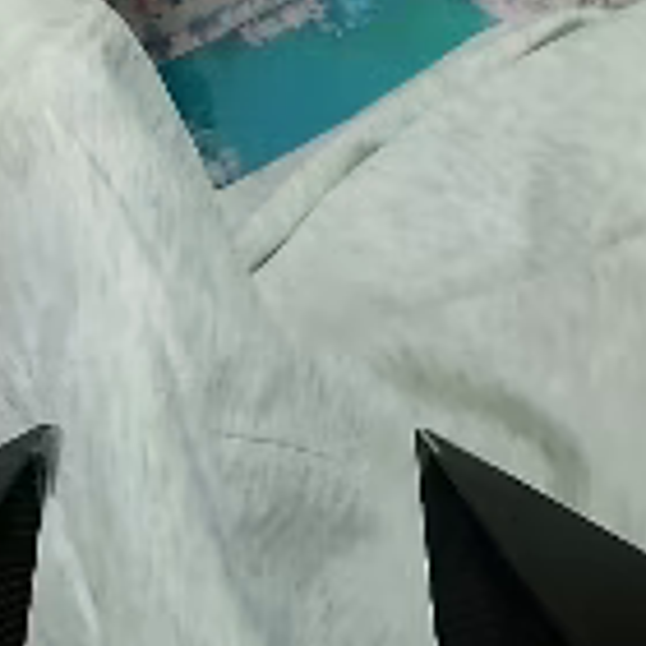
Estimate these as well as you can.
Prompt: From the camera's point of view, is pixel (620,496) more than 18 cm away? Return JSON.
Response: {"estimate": true}

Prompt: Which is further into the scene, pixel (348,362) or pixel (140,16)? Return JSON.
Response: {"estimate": "pixel (140,16)"}

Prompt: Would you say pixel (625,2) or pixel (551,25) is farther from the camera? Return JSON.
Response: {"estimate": "pixel (625,2)"}

